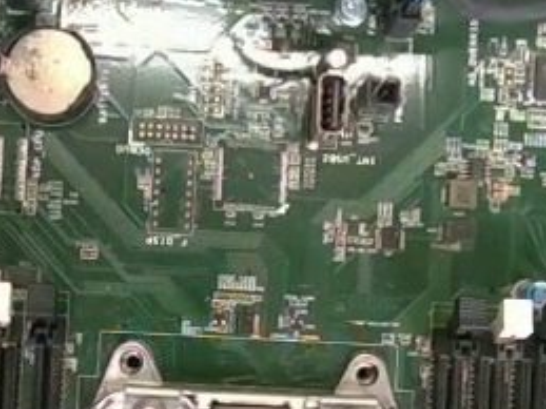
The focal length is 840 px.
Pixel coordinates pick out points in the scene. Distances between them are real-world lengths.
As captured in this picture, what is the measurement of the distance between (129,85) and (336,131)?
51 mm

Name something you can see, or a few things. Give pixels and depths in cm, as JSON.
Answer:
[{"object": "green board", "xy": [182, 133], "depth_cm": 20.2}]

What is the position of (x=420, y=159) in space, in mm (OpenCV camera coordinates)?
(35, -10, 208)

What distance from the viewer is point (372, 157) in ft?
0.678

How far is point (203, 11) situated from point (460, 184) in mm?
74

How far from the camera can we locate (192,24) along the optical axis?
0.206 meters

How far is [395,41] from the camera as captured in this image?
0.694ft

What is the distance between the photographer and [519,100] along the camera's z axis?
8.39 inches

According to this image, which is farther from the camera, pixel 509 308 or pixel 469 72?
pixel 469 72

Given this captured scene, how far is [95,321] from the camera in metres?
0.193

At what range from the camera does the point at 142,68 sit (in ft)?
0.666

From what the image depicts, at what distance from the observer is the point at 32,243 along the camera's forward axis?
0.636ft

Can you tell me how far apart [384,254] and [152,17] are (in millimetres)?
79

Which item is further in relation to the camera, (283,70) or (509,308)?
(283,70)

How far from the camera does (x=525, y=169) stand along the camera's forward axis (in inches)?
8.29

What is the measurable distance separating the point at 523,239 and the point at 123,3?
0.112m

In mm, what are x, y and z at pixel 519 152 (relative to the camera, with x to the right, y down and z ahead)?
(60, -12, 211)
